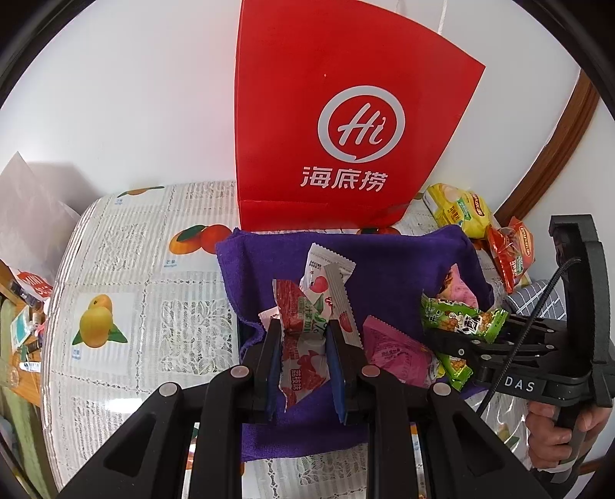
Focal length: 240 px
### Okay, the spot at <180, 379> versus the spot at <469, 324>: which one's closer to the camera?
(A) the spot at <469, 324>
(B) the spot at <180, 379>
(A) the spot at <469, 324>

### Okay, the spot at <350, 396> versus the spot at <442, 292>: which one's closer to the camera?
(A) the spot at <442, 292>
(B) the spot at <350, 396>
(B) the spot at <350, 396>

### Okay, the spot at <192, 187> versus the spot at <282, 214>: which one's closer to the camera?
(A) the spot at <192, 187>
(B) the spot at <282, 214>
(B) the spot at <282, 214>

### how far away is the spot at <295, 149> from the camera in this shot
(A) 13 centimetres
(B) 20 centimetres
(B) 20 centimetres

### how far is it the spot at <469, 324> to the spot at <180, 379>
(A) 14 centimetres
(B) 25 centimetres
(B) 25 centimetres

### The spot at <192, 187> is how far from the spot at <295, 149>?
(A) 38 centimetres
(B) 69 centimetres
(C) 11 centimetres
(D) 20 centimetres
(D) 20 centimetres

